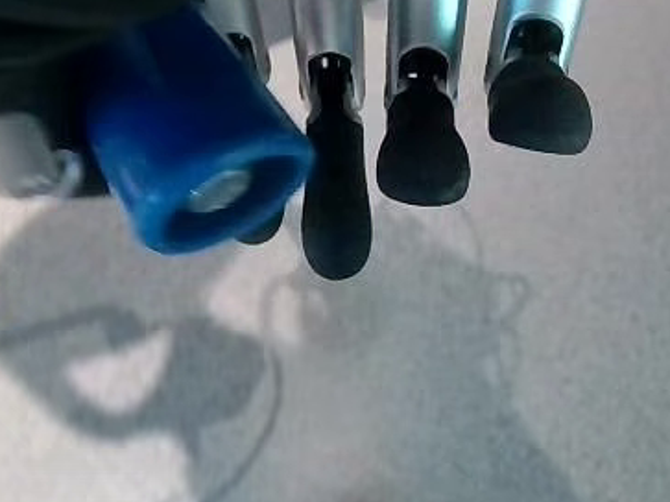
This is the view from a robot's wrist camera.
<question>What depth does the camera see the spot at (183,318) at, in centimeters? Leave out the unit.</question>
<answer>40.9</answer>
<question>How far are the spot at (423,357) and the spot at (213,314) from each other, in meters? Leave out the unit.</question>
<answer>0.154</answer>
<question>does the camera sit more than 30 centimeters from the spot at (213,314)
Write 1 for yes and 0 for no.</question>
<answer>1</answer>
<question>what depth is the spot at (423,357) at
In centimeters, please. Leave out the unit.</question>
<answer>42.8</answer>
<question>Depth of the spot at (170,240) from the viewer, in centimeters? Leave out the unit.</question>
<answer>9.0</answer>
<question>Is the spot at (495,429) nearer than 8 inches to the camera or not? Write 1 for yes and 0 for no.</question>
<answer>0</answer>
